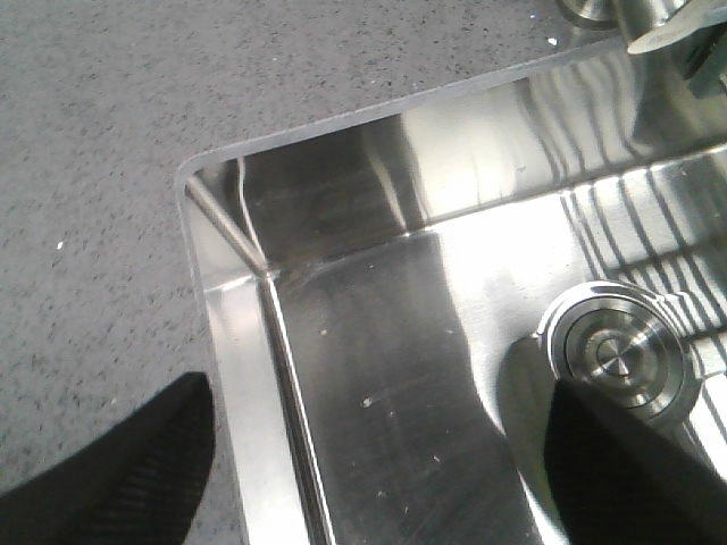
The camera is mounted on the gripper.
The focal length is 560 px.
(1) Find the distance between the drain at pixel [619, 358] and the camera. I need it in millimetres.
Solution: 486 mm or so.
(2) Depth to the spot at pixel [144, 160], please. I need it in millimetres.
Solution: That's 344 mm.
(3) Estimate the camera's range to the spot at pixel [585, 58]. I need it in millimetres.
Solution: Roughly 362 mm.
(4) I want to know how far the spot at pixel [46, 360] is from the camera. I need it in millimetres.
Solution: It's about 305 mm away.
(5) What's the distance from my viewpoint to the spot at pixel [636, 393]? I need it in millimetres.
Solution: I'd estimate 476 mm.
(6) Quick one: depth of the spot at pixel [161, 27]? I need it in millimetres.
Solution: Its depth is about 378 mm.
(7) how far is it the drain at pixel [619, 358] to the spot at pixel [161, 27]
I need it in millimetres.
Solution: ~445 mm
